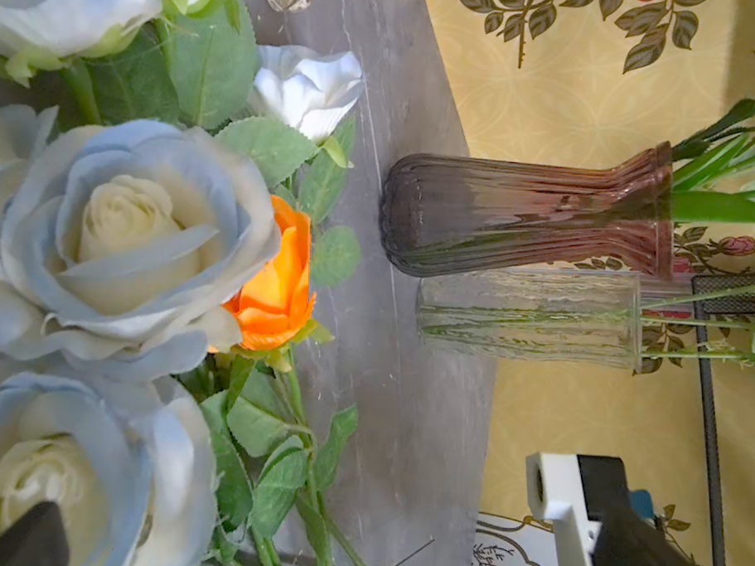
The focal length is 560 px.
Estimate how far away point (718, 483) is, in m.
0.696
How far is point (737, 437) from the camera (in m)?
0.731
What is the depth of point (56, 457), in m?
0.130
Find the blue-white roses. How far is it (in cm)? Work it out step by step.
Location: (127, 245)
Edges: (84, 366), (182, 131)
Size in the image = √((182 - 84)² + (366 - 131)²) = 255 px
Actual size ≈ 6.6 cm
Depth = focal length · actual size / size in the image = 560 · 6.6 / 255 = 14.5 cm
